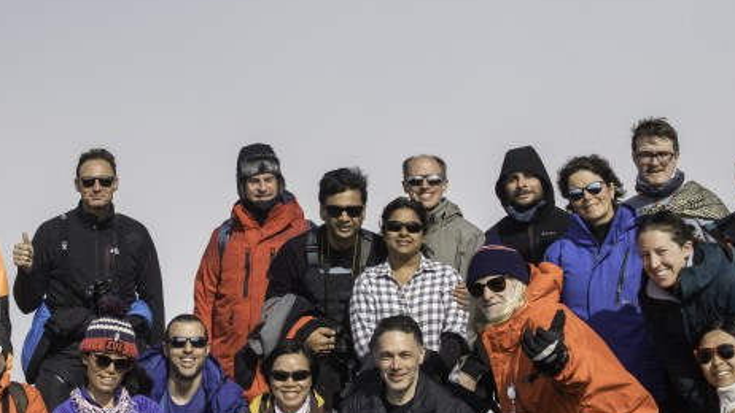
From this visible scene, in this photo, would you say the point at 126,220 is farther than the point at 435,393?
Yes

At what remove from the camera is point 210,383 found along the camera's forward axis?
6808mm

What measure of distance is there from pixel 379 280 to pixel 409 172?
1.05 m

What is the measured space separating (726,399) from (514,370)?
108 centimetres

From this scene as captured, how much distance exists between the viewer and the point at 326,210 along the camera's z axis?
7.05 meters

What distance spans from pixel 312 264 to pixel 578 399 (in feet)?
7.11

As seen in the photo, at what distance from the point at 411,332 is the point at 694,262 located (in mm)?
1526

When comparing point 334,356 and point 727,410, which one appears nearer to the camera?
point 727,410

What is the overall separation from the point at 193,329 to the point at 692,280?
301 centimetres

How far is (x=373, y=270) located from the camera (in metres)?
6.71

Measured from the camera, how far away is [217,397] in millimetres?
6743

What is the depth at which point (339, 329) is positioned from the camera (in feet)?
22.5

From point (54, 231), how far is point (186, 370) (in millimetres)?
1699

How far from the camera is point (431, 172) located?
290 inches

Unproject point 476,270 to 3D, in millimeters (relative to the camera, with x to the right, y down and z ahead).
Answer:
(582, 348, 5774)

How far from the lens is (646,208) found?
6.91 meters

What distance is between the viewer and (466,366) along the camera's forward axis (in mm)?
6398

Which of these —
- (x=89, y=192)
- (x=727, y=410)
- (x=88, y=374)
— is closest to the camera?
(x=727, y=410)

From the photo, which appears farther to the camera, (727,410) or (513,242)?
(513,242)

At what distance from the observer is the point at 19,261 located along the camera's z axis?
7.46 m

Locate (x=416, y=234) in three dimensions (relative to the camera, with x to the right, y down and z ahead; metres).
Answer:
(0.30, 0.18, 6.68)

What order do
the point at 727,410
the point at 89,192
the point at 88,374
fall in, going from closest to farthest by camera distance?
the point at 727,410 < the point at 88,374 < the point at 89,192

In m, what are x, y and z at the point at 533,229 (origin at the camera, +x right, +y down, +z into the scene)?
(1.09, 0.16, 7.15)
